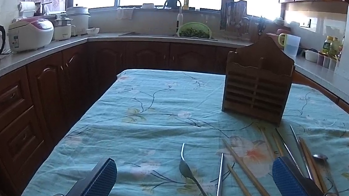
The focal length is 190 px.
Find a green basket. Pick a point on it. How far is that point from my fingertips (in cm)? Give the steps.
Where the fingertips would meet: at (193, 153), depth ≈ 13.1 cm
Green basket: at (194, 31), depth ≈ 172.4 cm
Forward = object depth − fingertip depth = 172.4 − 13.1 = 159.3 cm
Right of the fingertips ≈ 0.2 cm
Down from the fingertips ≈ -72.9 cm
Distance = √(forward² + right² + down²) = √(159.3² + 0.2² + (-72.9)²) = 175.2 cm
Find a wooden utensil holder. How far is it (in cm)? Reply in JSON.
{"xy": [256, 84], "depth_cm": 41.1}
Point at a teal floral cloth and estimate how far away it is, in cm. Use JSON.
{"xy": [147, 109], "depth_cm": 43.4}
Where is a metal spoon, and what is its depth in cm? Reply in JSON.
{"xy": [321, 158], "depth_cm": 28.9}
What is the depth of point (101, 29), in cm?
185.9
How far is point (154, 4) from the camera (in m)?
1.925
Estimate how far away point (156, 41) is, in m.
1.426
